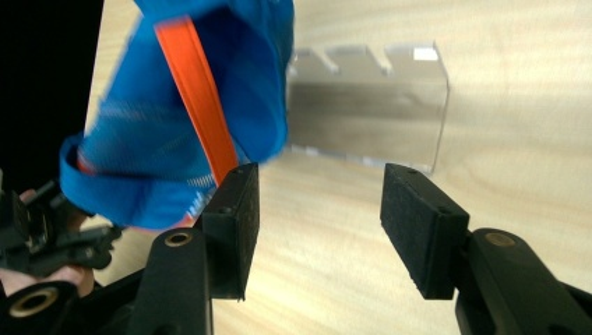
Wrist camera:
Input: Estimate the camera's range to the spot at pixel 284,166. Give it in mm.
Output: Looks like 283mm.
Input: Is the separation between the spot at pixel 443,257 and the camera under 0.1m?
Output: yes
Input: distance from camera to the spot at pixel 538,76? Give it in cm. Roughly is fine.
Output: Maybe 18cm.
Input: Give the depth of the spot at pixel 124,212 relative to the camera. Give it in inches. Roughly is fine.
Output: The camera is 6in from the spot at pixel 124,212.
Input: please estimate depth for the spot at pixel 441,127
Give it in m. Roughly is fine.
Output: Around 0.21m.
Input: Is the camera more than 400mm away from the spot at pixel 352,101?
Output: no
